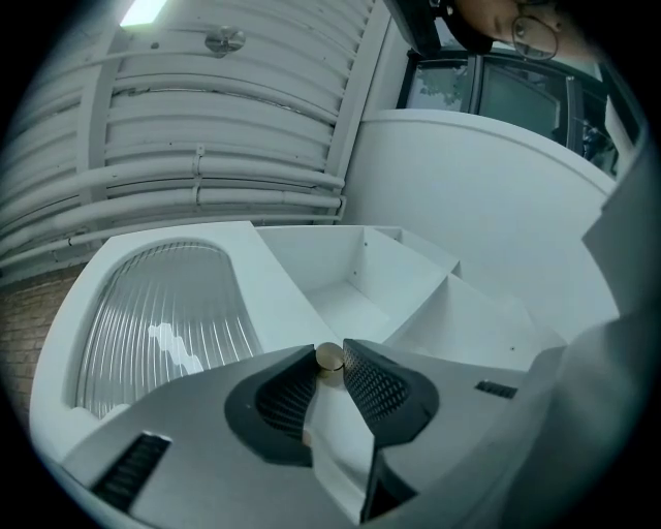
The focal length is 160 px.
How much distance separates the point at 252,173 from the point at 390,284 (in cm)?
87.4

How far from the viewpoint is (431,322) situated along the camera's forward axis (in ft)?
1.35

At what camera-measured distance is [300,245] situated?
0.42 meters

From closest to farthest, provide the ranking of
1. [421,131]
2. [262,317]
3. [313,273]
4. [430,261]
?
[262,317]
[430,261]
[313,273]
[421,131]

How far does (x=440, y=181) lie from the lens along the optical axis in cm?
78.9

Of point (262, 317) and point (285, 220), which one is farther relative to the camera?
point (285, 220)

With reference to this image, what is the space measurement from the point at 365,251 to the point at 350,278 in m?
0.14

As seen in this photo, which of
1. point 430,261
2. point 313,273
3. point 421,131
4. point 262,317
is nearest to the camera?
point 262,317

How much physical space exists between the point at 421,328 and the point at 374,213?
985mm

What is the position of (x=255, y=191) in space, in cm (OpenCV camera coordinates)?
(-43.7, -41.9, 80.5)

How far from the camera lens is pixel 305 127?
107.1 centimetres

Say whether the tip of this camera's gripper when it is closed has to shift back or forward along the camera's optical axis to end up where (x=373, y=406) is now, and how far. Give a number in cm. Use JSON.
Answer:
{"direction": "back", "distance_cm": 4.2}

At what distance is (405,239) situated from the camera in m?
0.73

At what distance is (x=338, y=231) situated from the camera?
496 millimetres

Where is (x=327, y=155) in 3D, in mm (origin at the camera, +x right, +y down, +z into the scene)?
(-30, -1037, 1315)

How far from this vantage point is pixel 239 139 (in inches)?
33.32

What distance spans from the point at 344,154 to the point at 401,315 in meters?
1.44

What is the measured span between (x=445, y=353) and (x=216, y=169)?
1.22 m

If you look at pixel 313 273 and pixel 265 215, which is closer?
pixel 313 273

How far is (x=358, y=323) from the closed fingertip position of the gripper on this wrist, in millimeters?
405

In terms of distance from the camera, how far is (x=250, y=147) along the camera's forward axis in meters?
0.93

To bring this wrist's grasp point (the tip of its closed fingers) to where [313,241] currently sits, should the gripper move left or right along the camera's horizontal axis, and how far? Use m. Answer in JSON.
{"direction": "left", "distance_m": 0.059}

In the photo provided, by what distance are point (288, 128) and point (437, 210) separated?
1.27 m

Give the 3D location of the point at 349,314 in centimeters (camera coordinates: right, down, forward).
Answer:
(6.2, 17.1, 50.6)

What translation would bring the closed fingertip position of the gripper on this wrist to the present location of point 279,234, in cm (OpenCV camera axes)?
(-13.6, -12.7, 26.1)

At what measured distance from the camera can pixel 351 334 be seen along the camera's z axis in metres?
0.44

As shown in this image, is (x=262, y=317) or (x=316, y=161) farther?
(x=316, y=161)
